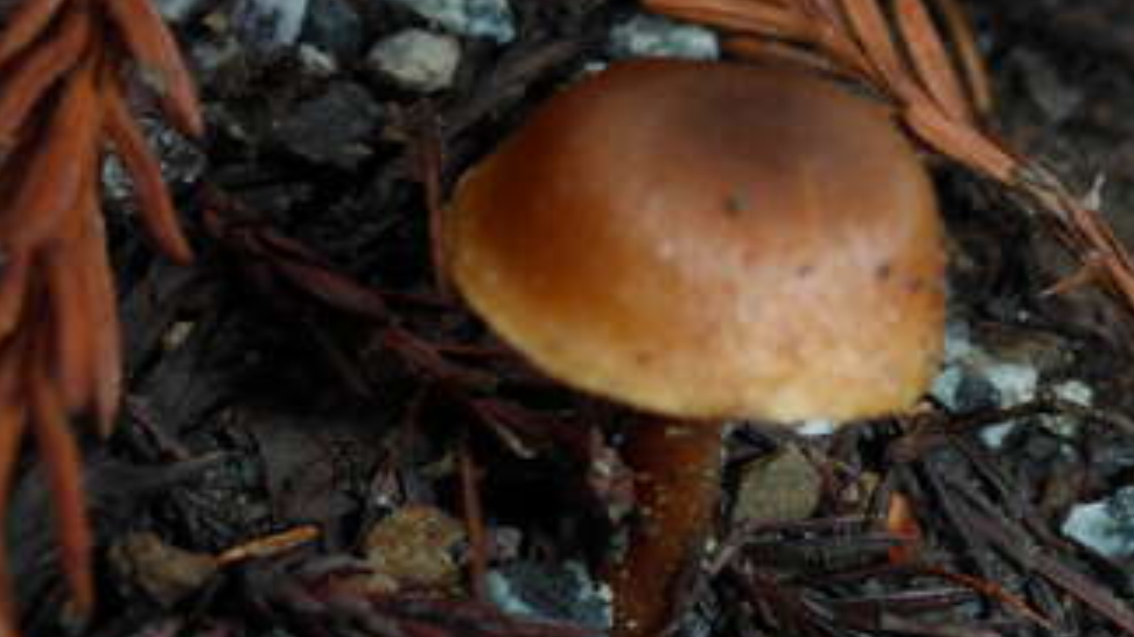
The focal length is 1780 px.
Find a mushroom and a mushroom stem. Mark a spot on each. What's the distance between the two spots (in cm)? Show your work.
Mushroom: at (705, 278), depth ~ 10.3 cm
Mushroom stem: at (663, 523), depth ~ 12.2 cm
Gap in the image plane ~ 1.6 cm
Depth gap = 12.2 - 10.3 = 1.9 cm
Straight-line distance = sqrt(gap in the image plane**2 + depth gap**2) = sqrt(1.6**2 + 1.9**2) = 2.5 cm
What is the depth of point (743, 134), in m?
0.106
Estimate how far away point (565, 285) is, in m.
0.105
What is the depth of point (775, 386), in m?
0.104
